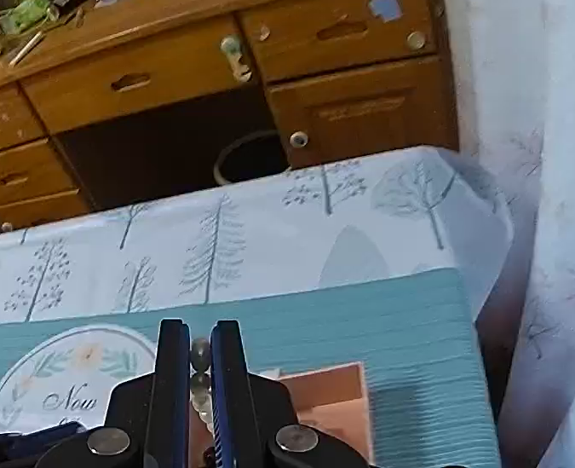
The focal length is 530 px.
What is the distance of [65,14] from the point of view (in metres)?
1.160

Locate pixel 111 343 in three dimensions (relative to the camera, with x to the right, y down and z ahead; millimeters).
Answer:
(-168, 108, 479)

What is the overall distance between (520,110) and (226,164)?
27.60 inches

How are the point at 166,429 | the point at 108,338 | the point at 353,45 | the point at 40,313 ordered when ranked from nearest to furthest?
the point at 166,429, the point at 108,338, the point at 40,313, the point at 353,45

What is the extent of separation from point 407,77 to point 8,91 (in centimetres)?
84.5

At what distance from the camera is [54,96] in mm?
1010

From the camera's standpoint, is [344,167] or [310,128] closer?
[344,167]

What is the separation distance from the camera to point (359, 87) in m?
0.972

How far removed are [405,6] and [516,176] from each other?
378mm

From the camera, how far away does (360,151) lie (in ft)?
3.491

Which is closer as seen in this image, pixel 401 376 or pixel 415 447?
pixel 415 447

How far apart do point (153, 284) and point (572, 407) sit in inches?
16.59

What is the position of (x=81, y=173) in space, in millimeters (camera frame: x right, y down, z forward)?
(-486, -143, 1166)

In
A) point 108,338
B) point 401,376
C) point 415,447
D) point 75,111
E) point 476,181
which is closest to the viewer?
point 415,447

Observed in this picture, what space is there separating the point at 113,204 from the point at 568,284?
1077mm

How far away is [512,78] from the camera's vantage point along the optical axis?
1.895ft

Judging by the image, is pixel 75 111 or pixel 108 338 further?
pixel 75 111

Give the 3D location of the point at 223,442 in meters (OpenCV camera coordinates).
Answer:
(-0.010, 0.036, 0.085)

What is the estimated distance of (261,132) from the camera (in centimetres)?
114.8

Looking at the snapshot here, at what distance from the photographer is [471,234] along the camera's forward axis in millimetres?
563

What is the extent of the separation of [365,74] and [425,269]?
598 millimetres

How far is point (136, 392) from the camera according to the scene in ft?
0.302

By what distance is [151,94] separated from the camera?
39.45 inches
